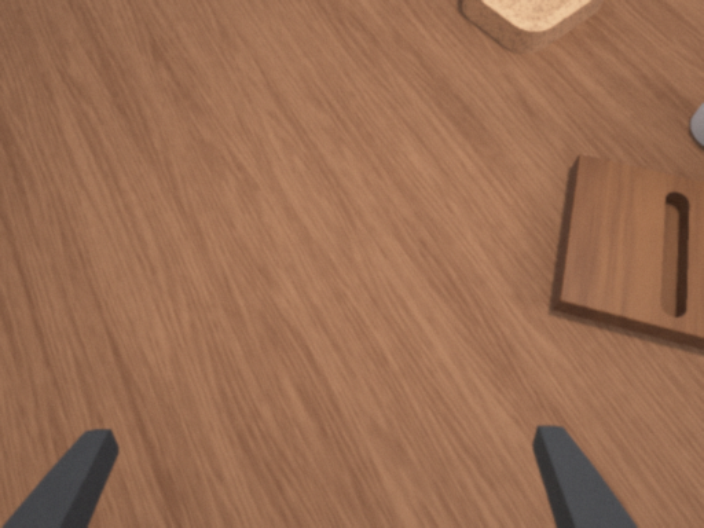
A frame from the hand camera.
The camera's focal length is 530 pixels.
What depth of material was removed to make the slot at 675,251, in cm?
1 cm
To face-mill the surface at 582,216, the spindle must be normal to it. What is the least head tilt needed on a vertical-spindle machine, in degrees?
0 deg
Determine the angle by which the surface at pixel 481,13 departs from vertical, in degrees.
1 deg
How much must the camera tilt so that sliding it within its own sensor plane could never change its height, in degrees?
25 deg
